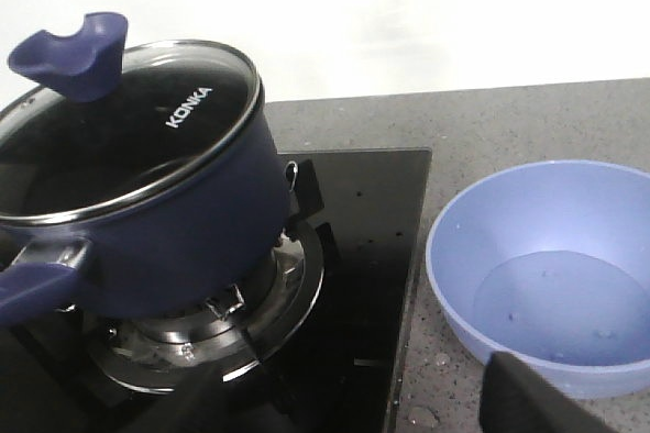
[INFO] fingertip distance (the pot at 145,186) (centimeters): 17.5
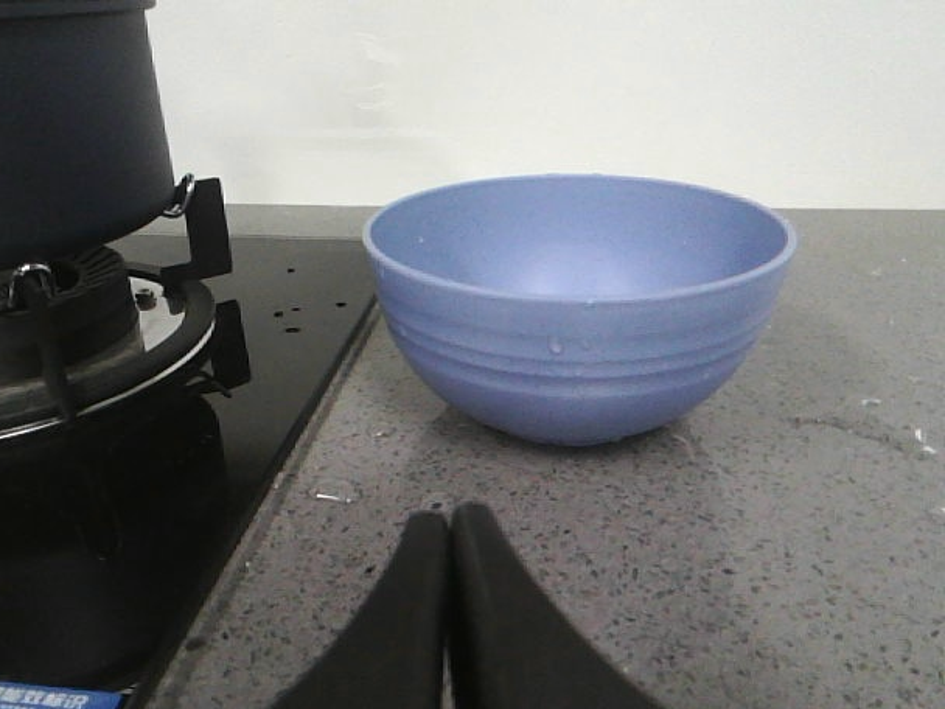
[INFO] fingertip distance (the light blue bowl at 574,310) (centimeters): 10.7
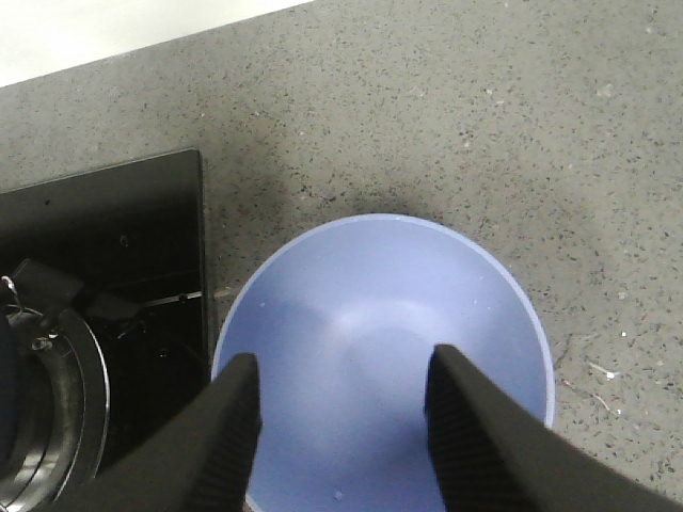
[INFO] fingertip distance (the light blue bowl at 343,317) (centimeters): 18.7
